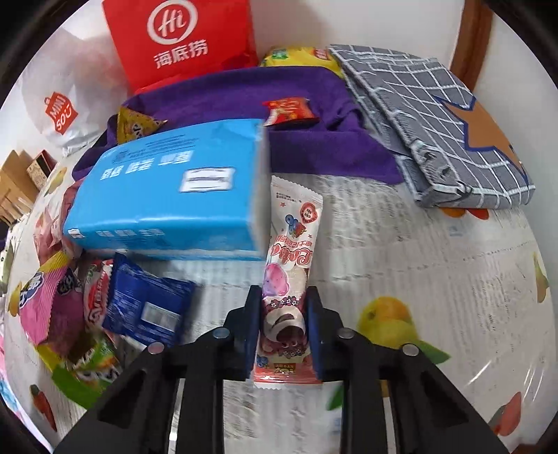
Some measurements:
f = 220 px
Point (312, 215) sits 0.128 m from the camera.
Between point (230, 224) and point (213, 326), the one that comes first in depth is point (230, 224).
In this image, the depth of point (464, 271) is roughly 0.126 m.
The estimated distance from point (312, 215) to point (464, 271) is 0.136 m.
